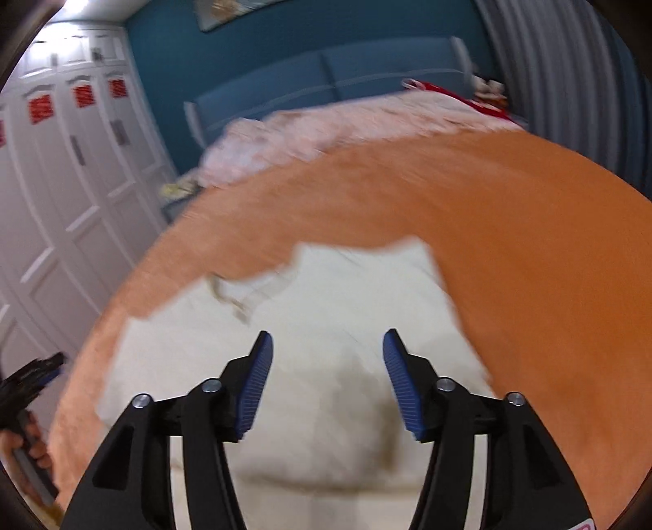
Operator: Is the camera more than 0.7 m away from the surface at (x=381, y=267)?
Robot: No
